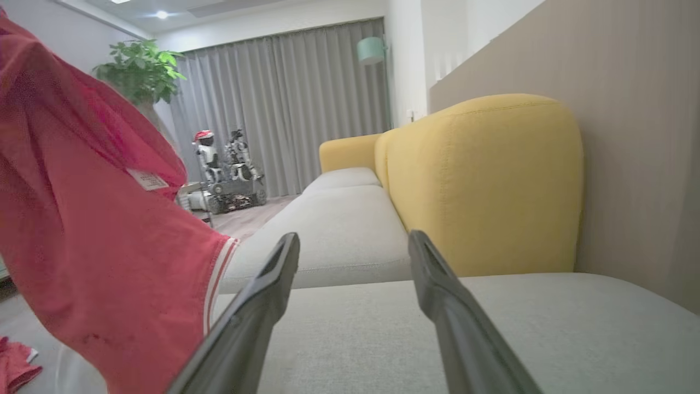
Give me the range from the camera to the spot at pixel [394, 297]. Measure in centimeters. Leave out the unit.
42.1
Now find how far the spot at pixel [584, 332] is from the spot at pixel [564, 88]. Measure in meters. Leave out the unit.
0.545
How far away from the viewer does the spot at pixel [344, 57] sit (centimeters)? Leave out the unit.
345.4
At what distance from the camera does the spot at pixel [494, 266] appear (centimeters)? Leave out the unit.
57.0
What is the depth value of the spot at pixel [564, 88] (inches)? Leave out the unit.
22.9
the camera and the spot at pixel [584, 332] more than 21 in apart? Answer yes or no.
No
